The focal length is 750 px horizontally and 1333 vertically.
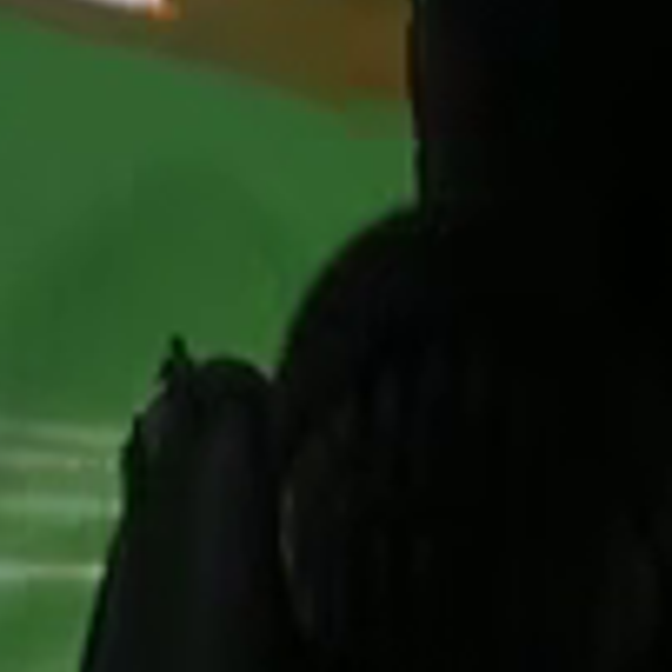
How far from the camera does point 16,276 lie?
1231 millimetres

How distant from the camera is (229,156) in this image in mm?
1314

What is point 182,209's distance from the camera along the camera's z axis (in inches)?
51.00

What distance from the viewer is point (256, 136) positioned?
52.17 inches

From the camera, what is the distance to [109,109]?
1255 mm

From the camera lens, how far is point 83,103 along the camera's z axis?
1245 mm

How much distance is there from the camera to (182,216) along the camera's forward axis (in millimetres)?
1297
